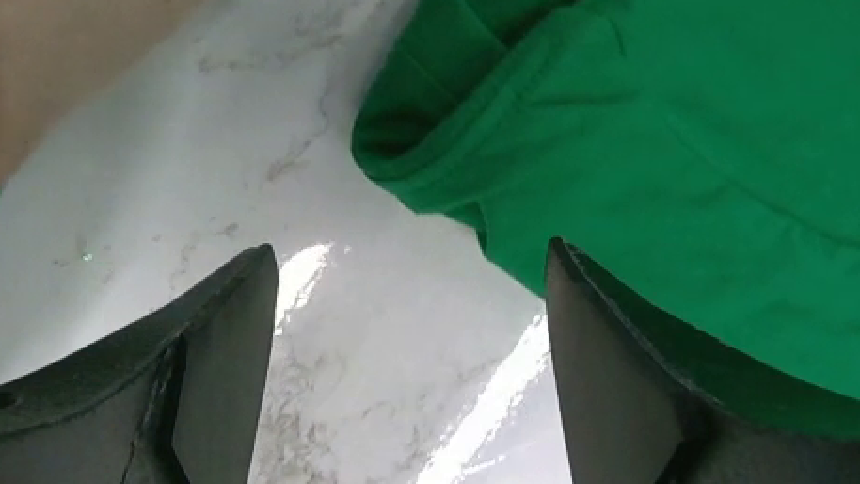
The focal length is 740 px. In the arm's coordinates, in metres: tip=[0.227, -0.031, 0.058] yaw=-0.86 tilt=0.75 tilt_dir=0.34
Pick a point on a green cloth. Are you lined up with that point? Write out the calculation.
Green cloth: at (746, 100)
Where the gripper would land, going straight down: (348, 212)
Offset right in the image ≈ 0.121 m
Offset up in the image ≈ 0.025 m
Image right, in the arm's axes = (cos(yaw), sin(yaw)) = (cos(-0.86), sin(-0.86)) = (0.652, -0.758)
Image up, in the arm's axes = (-sin(yaw), cos(yaw)) = (0.758, 0.652)
Move = offset right × image right + offset up × image up = 0.121 × (0.652, -0.758) + 0.025 × (0.758, 0.652) = (0.098, -0.075) m
Target = tip + move = (0.227, -0.031) + (0.098, -0.075) = (0.325, -0.106) m
Distance to move = √(0.098² + (-0.075)²) = 0.123 m
Lined up (within 0.02 m)? 0.123 ≥ 0.02, so no
